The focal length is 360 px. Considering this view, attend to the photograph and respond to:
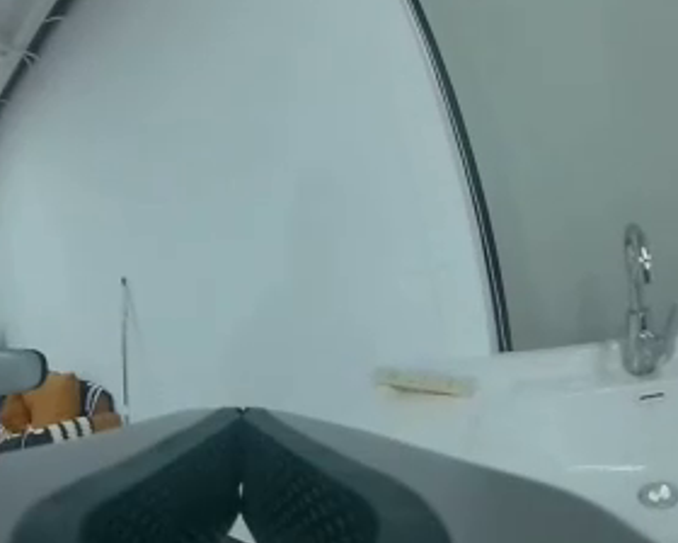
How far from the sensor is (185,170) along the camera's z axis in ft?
3.482

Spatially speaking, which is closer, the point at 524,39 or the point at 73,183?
the point at 524,39

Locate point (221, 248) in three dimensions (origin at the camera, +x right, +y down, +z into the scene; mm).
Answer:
(-343, -66, 1034)

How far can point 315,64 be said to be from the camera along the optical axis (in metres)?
0.828

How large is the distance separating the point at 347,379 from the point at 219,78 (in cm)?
92.3

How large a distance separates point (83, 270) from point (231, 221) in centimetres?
98.6

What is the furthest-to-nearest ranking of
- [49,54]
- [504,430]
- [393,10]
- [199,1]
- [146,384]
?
1. [49,54]
2. [146,384]
3. [199,1]
4. [393,10]
5. [504,430]

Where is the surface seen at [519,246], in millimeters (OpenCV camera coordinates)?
(439, -56, 877)

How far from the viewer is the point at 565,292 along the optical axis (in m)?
0.845

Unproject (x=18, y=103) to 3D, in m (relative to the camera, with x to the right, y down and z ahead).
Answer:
(-2.119, -1.134, 1.700)

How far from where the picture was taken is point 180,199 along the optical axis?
1.086 metres

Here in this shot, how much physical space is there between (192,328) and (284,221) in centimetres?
51.1

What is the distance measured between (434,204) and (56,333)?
206.5cm

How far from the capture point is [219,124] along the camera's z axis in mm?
979

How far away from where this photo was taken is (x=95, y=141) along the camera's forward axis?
1.288m

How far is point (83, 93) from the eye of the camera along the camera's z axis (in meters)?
1.307

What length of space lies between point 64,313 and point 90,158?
0.880 m

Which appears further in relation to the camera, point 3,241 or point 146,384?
point 3,241

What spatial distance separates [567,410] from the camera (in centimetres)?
58.5

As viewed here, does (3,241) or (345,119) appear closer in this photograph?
(345,119)

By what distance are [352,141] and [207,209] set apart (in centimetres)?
49.9

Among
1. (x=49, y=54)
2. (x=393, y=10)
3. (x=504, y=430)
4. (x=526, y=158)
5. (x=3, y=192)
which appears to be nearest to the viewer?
(x=504, y=430)

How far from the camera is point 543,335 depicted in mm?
882
